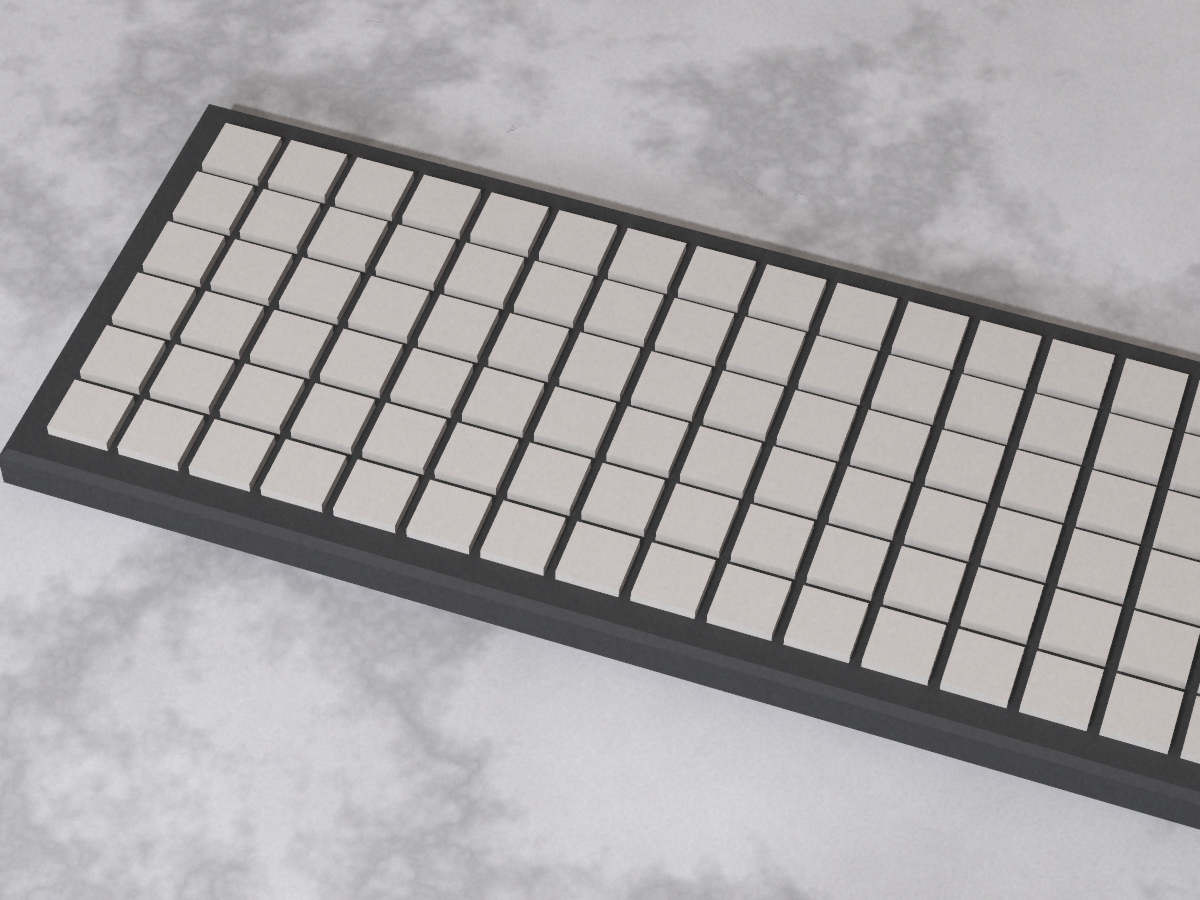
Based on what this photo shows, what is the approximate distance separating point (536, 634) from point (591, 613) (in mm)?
17

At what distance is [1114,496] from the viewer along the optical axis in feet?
2.402

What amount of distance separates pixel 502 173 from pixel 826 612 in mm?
178

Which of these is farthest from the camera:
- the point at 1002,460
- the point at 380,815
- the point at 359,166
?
the point at 359,166

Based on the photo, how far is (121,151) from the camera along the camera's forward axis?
82.3cm

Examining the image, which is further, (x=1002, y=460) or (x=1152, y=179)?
(x=1152, y=179)

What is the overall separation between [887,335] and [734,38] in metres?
0.128

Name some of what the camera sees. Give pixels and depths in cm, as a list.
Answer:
- keyboard [653,452]: 73.9 cm

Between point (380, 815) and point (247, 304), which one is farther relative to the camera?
point (247, 304)

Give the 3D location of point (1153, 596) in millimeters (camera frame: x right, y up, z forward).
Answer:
(132, -35, 714)

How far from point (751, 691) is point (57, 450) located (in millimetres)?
182

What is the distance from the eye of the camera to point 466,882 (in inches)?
26.87

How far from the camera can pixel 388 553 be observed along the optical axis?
0.722m

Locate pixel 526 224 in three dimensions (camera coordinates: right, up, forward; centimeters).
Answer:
(-1.9, 5.9, 78.5)

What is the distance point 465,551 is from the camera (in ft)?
2.369

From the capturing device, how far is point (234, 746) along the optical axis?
2.311ft

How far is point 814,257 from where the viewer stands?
80.2cm

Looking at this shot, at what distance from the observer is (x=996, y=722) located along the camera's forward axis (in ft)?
2.279
